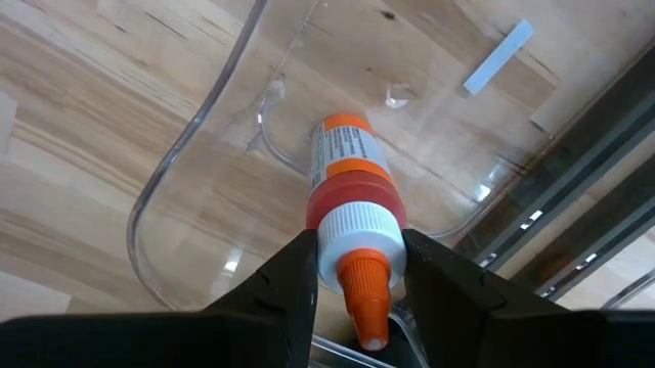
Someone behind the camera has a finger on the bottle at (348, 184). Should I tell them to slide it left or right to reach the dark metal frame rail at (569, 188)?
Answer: right
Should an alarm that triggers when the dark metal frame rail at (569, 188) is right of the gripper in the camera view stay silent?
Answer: no
